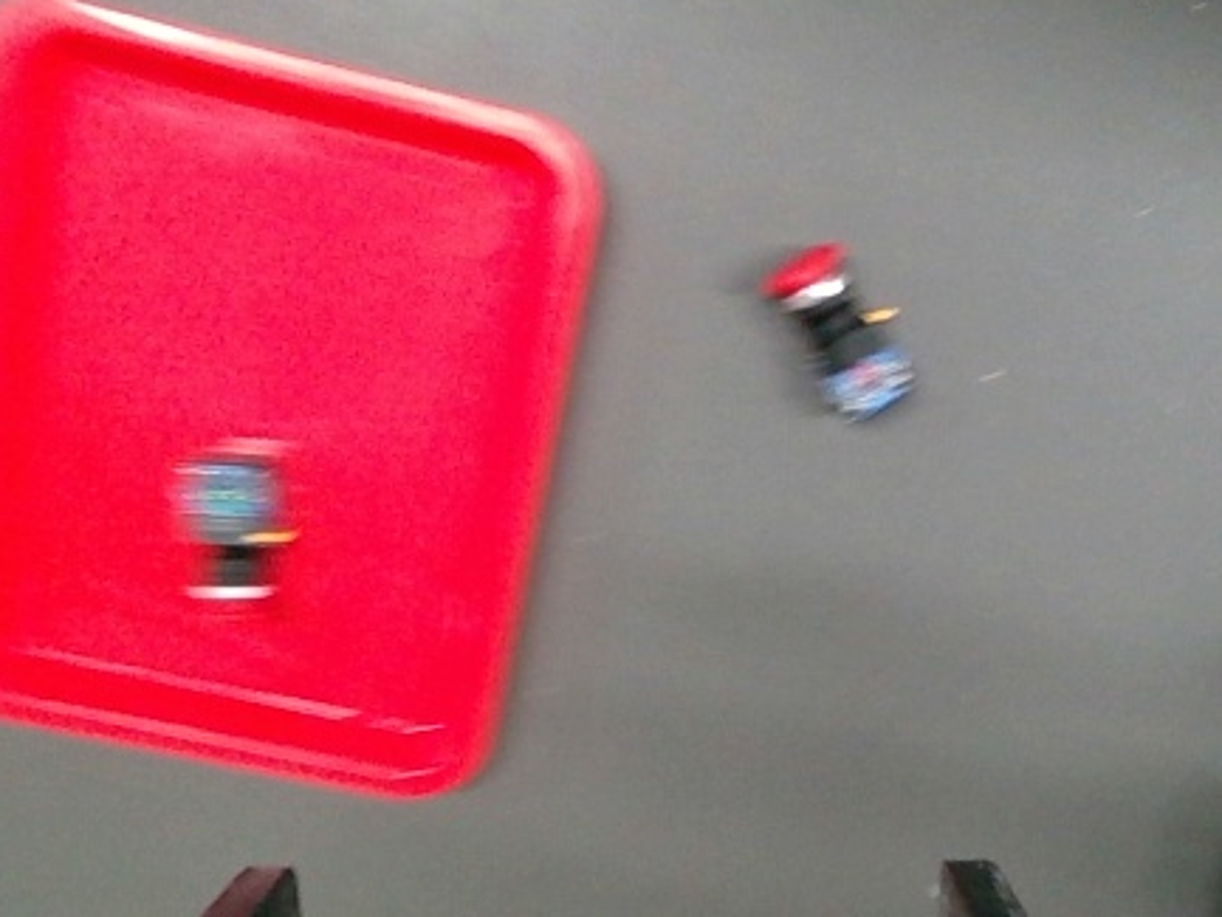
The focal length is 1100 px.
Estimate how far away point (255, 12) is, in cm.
48.2
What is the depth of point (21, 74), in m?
0.470
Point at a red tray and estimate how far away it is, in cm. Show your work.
Location: (218, 241)
Opposite edges: (158, 749), (299, 61)
Span in the image = √((299 − 158)² + (749 − 61)²) = 702 px
Actual span ≈ 34.0 cm
Distance from the camera = focal length × actual span ÷ span in the image = 1100 × 34.0 ÷ 702 = 53.3 cm
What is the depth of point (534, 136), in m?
0.479
